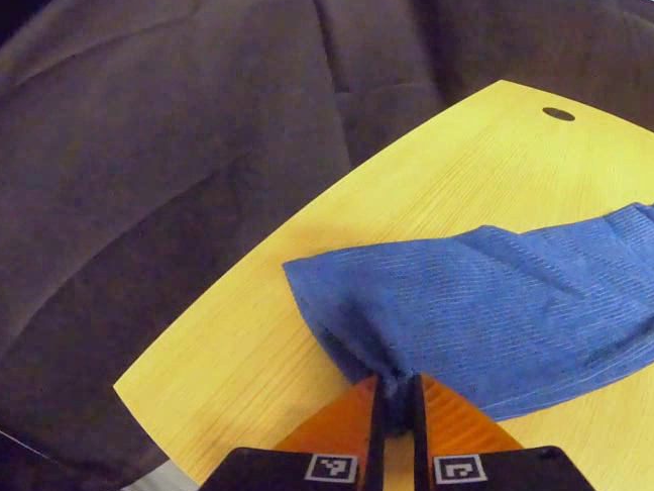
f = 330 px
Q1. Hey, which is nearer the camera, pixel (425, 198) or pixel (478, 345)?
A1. pixel (478, 345)

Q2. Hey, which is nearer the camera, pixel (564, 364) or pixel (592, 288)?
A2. pixel (564, 364)

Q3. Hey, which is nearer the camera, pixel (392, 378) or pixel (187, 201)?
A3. pixel (392, 378)

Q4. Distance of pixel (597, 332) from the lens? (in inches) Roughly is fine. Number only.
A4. 5

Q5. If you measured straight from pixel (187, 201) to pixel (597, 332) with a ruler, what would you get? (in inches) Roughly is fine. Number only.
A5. 24

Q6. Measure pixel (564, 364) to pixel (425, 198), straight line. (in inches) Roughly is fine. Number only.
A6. 7

